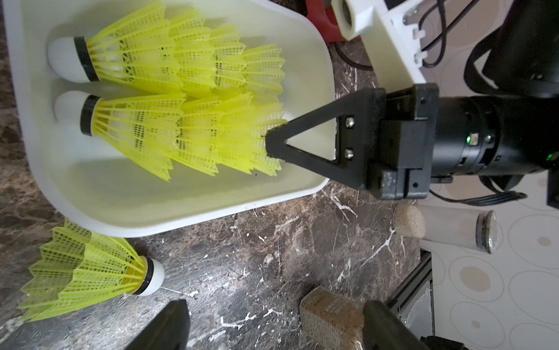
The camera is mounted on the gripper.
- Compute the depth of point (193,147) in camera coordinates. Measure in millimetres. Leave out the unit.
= 184
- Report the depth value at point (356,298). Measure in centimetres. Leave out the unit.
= 41.6
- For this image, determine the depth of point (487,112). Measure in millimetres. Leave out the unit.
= 163
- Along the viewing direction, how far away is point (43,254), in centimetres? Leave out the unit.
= 15.8
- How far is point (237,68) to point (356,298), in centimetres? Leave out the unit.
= 39.9
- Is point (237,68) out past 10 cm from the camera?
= yes
